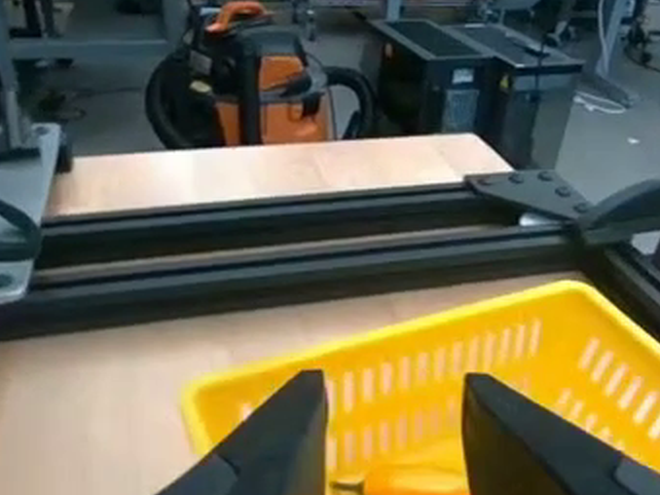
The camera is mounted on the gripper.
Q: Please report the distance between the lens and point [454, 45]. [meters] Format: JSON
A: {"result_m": 1.88}
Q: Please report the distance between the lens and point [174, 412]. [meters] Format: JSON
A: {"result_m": 0.25}
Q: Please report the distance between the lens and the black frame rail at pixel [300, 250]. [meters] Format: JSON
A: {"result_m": 0.32}
